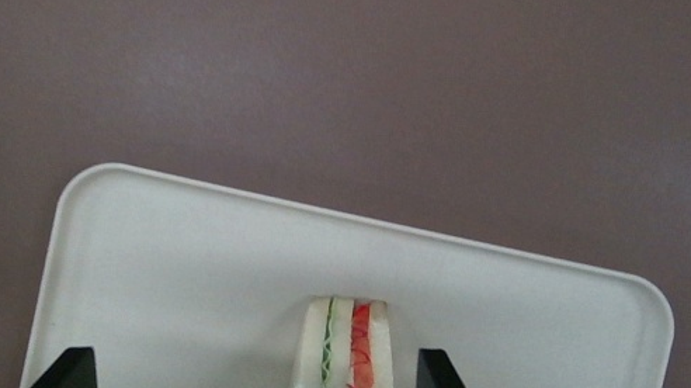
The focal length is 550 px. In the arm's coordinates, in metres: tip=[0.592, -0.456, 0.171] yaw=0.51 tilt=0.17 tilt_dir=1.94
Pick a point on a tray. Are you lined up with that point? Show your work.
Tray: at (172, 272)
Where the gripper would land: (273, 269)
Error right in the image: about -0.061 m
Error up in the image: about 0.000 m
Image right, in the arm's axes = (cos(yaw), sin(yaw)) = (cos(0.51), sin(0.51)) = (0.873, 0.488)
Image up, in the arm's axes = (-sin(yaw), cos(yaw)) = (-0.488, 0.873)
Move = error right * image right + error up * image up = -0.061 * (0.873, 0.488) + 0.000 * (-0.488, 0.873) = (-0.053, -0.030) m
Goal = tip + move = (0.592, -0.456) + (-0.053, -0.030) = (0.539, -0.486) m
Length of the move = sqrt((-0.053)^2 + (-0.030)^2) = 0.061 m
Lined up (within 0.02 m)? 0.061 >= 0.02, so no
